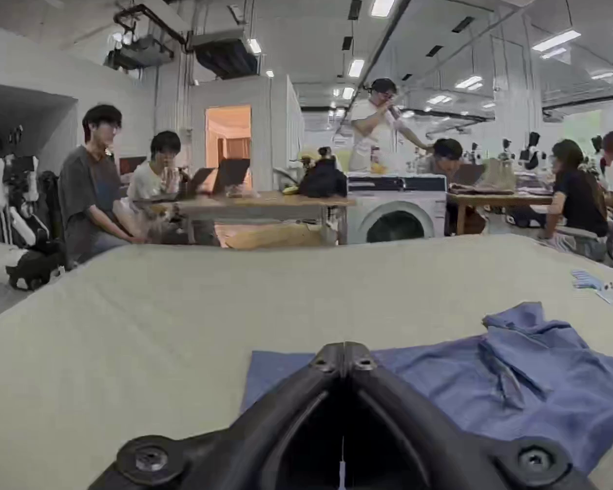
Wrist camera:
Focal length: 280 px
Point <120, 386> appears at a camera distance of 0.353 m.
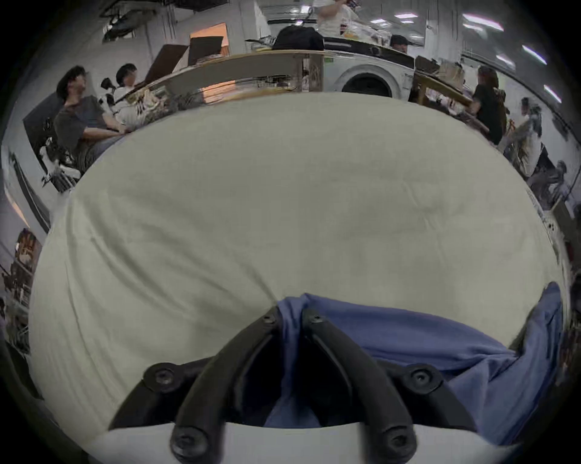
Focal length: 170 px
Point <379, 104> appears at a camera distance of 0.395 m.
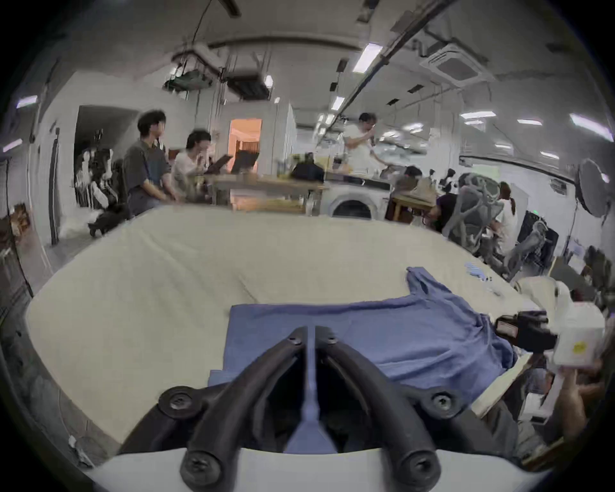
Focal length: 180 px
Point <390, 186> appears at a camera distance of 1.395 m.
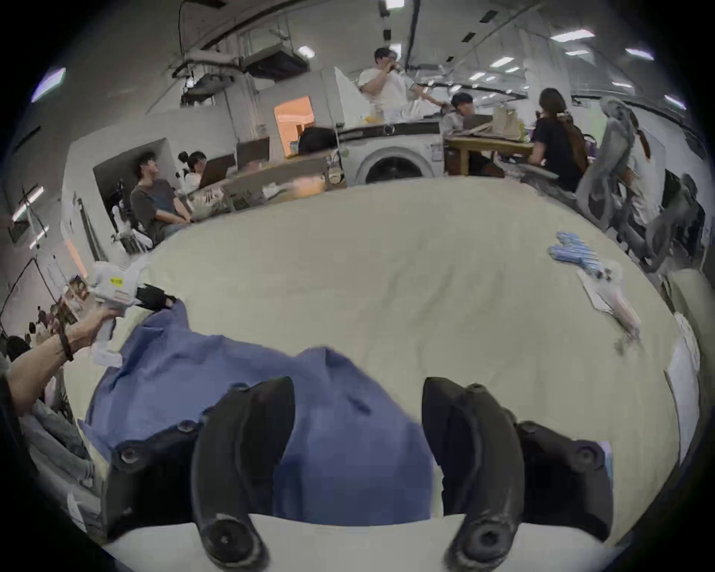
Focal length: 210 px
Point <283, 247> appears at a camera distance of 0.458 m.
